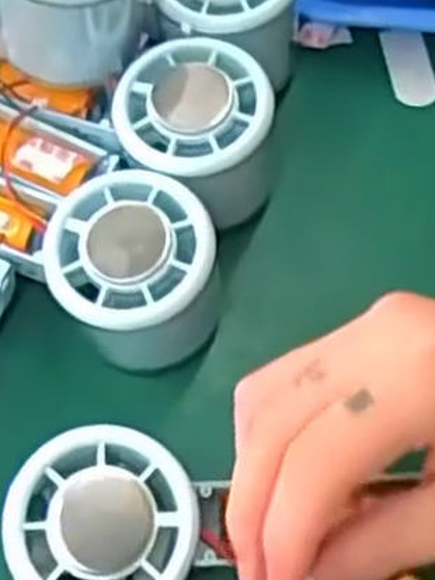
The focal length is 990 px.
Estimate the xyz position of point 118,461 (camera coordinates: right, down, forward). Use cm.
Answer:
(-3.0, 5.2, 31.0)

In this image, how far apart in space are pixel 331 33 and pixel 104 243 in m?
0.158

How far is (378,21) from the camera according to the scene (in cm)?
40.8

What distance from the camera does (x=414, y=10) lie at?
40.6cm

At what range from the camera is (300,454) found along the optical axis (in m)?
0.265

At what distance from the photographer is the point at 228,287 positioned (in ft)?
1.312

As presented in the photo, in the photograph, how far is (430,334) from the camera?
0.267 metres

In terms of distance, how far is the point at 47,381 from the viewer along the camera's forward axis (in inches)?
14.99

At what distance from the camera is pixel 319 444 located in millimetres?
263

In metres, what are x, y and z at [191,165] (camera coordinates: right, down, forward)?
(-0.009, -0.044, 0.344)

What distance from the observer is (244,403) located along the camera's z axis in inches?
11.61

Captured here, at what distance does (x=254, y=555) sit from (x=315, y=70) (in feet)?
0.755

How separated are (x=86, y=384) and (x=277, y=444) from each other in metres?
0.127

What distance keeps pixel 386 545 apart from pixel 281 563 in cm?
2.9

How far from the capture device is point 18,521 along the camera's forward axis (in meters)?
0.301

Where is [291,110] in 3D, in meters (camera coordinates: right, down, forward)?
(0.032, -0.079, 0.429)
